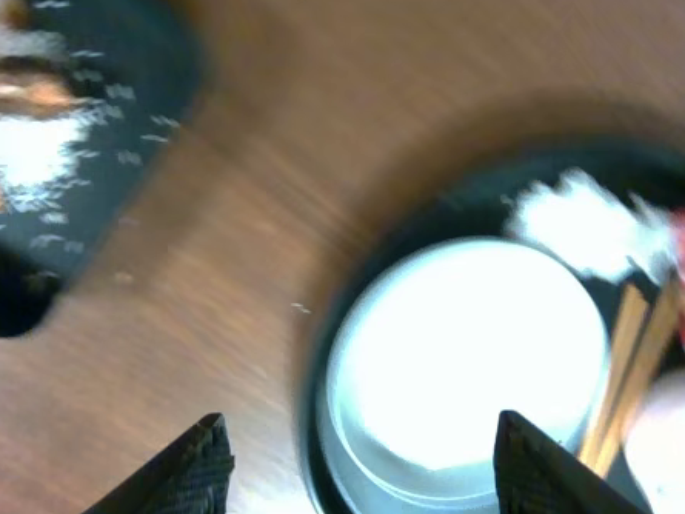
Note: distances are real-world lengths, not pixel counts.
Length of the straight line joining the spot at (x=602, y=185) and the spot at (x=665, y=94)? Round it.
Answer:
Looks like 0.07 m.
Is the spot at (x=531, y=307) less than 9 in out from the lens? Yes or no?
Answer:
No.
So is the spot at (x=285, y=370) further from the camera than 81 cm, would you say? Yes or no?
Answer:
No.
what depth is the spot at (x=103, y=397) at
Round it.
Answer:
Estimated at 0.32 m.
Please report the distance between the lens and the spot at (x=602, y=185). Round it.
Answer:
Looks like 0.32 m.
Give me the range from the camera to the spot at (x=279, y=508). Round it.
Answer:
Looks like 0.36 m.
